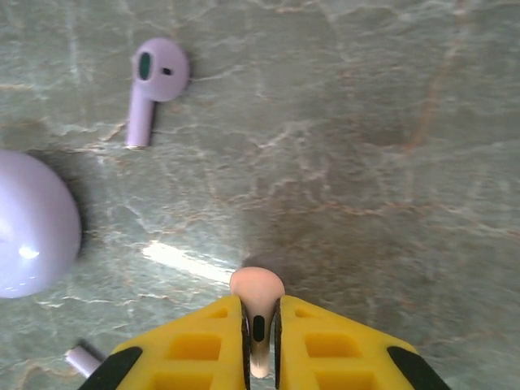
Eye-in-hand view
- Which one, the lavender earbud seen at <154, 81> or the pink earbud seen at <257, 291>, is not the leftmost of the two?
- The pink earbud
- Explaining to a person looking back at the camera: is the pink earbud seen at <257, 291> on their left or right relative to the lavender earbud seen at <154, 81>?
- Left
